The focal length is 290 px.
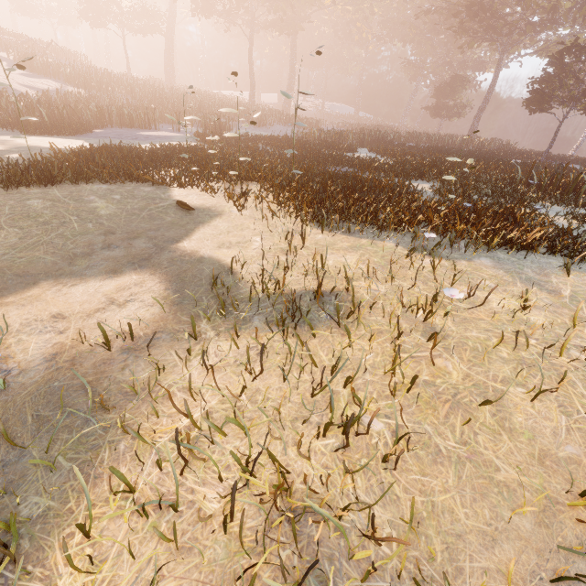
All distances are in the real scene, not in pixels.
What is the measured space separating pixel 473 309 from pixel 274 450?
294cm

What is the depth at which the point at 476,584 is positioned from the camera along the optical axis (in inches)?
63.6

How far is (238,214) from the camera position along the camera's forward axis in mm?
6023

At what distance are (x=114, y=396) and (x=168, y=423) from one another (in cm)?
67

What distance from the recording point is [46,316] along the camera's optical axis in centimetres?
345

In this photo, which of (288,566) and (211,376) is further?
(211,376)

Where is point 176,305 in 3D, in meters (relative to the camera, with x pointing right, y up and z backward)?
(-1.50, -0.16, -3.76)

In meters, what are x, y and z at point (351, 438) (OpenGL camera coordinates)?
(0.45, -1.13, -2.28)

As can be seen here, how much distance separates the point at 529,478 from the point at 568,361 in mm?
1560

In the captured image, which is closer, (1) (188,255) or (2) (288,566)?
(2) (288,566)

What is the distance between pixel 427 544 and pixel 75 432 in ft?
8.87

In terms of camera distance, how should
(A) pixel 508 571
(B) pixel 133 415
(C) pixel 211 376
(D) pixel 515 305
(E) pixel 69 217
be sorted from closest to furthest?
(A) pixel 508 571 → (B) pixel 133 415 → (C) pixel 211 376 → (D) pixel 515 305 → (E) pixel 69 217

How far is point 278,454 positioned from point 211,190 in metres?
6.14

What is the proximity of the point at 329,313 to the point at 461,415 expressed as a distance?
1693mm

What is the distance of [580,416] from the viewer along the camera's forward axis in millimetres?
2455

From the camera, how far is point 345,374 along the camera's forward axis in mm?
2842

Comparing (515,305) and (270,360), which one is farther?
(515,305)

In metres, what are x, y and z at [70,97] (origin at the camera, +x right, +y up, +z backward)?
(-15.44, 13.59, -20.38)

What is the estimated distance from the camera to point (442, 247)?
203 inches

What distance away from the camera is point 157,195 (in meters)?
6.50

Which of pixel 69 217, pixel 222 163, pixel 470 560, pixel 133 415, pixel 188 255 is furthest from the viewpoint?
pixel 222 163

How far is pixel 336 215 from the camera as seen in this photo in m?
5.98

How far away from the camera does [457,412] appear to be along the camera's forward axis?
2453 millimetres
